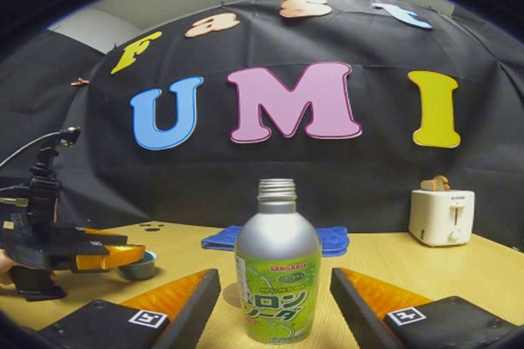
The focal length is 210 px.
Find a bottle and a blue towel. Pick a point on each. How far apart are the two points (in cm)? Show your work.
Bottle: pixel (276, 243), depth ≈ 14.7 cm
Blue towel: pixel (335, 235), depth ≈ 50.3 cm
Gap across the image ≈ 16.5 cm
Depth gap = 50.3 − 14.7 = 35.6 cm
Total distance = √(gap across the image² + depth gap²) = √(16.5² + 35.6²) = 39.2 cm
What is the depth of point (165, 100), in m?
0.57
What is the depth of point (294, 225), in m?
0.16
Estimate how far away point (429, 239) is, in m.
0.39
